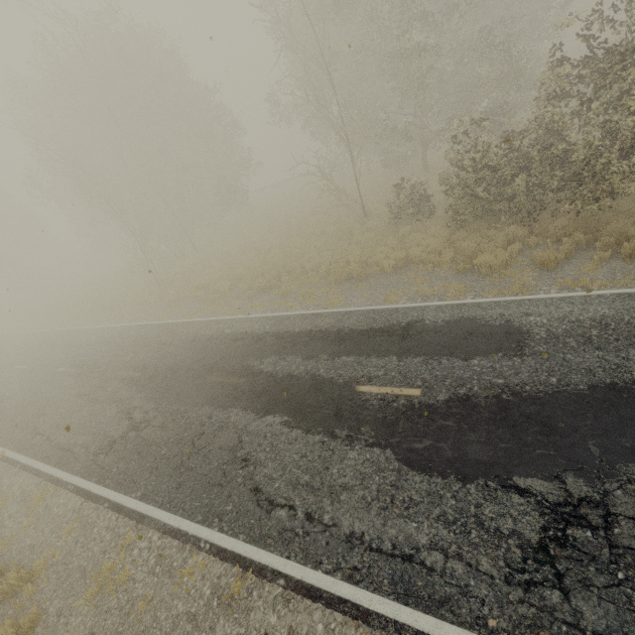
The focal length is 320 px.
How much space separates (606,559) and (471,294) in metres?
6.80

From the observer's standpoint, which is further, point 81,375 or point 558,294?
point 81,375

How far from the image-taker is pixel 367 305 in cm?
1091

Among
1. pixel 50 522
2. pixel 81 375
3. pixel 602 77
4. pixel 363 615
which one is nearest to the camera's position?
pixel 363 615

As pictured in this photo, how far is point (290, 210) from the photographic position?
28828 mm

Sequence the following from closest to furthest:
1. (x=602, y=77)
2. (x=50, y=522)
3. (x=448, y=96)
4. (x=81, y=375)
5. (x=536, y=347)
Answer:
1. (x=536, y=347)
2. (x=50, y=522)
3. (x=602, y=77)
4. (x=81, y=375)
5. (x=448, y=96)

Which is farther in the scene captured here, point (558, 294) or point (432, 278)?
point (432, 278)

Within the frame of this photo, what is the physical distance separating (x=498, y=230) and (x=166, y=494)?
12.8m

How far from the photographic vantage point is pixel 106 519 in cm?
708

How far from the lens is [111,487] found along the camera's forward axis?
25.1 ft

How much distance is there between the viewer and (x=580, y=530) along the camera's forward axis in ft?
13.6

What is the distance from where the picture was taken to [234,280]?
58.1 feet

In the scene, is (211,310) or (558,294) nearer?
(558,294)

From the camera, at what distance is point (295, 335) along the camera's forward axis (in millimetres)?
10430

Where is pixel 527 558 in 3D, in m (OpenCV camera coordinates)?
(2.71, 3.11, 4.11)

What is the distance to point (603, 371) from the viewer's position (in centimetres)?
580

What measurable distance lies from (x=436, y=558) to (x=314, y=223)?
19.9m

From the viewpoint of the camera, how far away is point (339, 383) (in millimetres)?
7816

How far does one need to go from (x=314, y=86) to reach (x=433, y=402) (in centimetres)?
1630

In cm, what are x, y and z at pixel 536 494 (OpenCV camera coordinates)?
(318, 257, 461)

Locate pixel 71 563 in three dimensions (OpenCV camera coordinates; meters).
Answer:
(-5.03, 5.03, 6.51)

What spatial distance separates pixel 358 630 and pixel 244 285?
13.6m

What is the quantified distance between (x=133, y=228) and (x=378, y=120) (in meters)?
16.7
